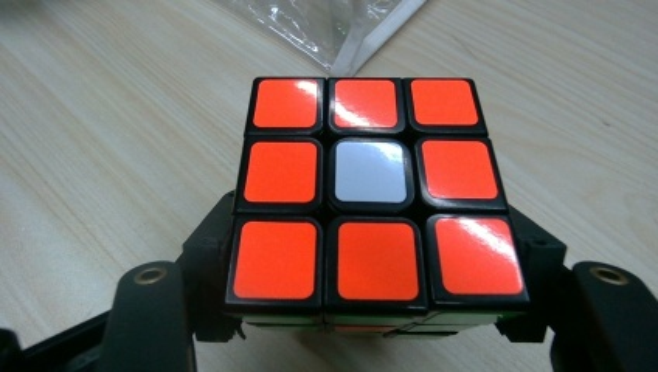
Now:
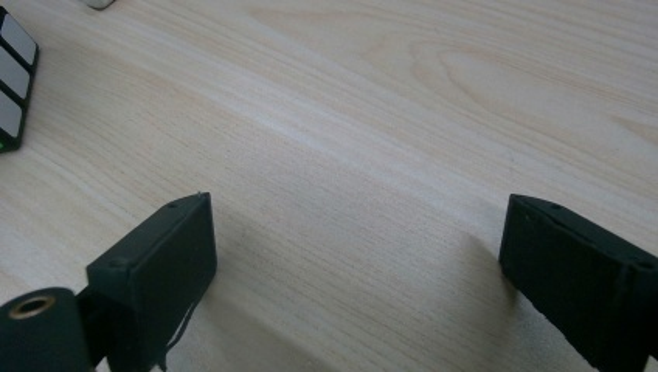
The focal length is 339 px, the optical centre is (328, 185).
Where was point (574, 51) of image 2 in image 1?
out of view
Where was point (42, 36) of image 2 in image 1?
hidden
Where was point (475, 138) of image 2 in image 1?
out of view
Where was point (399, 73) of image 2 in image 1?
[619, 225]
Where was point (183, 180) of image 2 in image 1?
hidden
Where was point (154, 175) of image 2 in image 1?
hidden
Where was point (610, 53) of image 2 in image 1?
out of view
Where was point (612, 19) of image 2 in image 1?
out of view
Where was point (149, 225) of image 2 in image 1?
on the gripper
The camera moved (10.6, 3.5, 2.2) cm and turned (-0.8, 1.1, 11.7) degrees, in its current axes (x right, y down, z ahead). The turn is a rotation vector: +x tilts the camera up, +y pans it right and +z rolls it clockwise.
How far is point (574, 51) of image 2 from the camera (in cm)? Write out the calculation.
In image 1: out of view, so can't triangulate
Estimated depth ≈ 14.5 cm
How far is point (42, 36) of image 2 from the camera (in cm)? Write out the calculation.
In image 1: hidden, so can't triangulate
Estimated depth ≈ 14.8 cm
